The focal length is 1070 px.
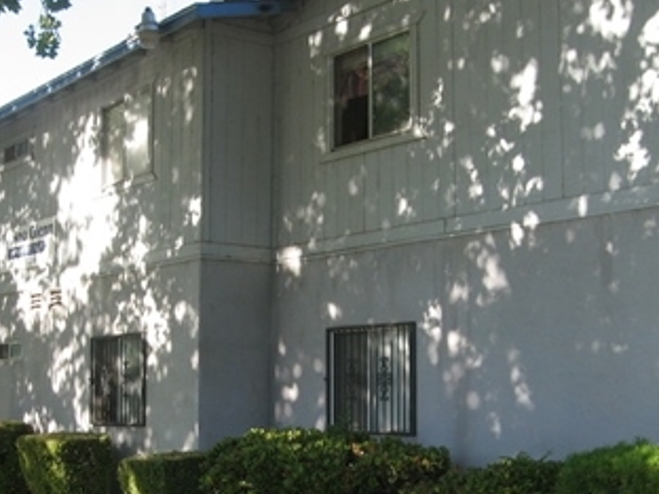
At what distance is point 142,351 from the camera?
12.7 metres

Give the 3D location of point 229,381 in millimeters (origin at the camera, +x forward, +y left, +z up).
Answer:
(11718, 1105, -1476)

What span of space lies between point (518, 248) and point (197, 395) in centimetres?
397

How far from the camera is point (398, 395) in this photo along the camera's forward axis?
10.5 m

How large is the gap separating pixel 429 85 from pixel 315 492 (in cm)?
412

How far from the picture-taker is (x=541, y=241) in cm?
938

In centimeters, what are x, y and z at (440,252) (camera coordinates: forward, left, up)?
(1026, -104, -6)

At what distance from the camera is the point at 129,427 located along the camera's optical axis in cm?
1266

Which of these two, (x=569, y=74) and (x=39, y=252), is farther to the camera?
(x=39, y=252)

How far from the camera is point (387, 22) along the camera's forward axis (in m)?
11.3

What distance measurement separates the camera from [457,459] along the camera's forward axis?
977 cm

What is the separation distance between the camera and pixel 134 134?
13308mm

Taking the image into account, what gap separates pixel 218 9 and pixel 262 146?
162cm

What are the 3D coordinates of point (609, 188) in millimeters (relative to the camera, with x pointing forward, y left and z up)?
(8944, -2272, 464)

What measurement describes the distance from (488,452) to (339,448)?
52.4 inches

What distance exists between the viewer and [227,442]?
10444 millimetres

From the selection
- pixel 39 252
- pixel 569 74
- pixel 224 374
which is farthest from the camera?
pixel 39 252

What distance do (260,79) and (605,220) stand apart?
5.10 m

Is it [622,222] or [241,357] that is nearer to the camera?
[622,222]

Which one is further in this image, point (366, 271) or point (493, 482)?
point (366, 271)

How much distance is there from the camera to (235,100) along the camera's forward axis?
12.3 meters

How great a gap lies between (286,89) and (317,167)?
3.94 ft

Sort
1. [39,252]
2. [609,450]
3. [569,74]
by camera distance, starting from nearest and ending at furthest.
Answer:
[609,450] < [569,74] < [39,252]
